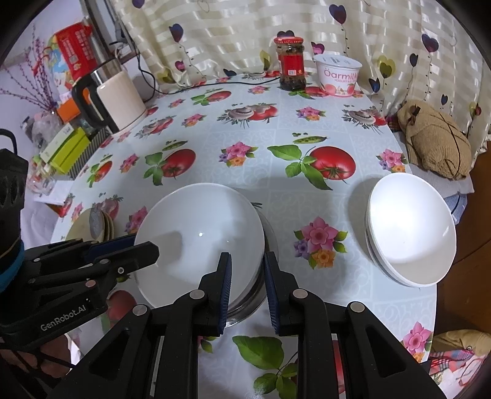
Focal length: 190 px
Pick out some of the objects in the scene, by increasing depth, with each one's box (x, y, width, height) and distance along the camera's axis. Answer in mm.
glass jar with red lid: [274, 37, 32, 54], 282 mm
pink white yogurt cup: [313, 54, 49, 43], 288 mm
white electric kettle: [72, 58, 74, 76], 378 mm

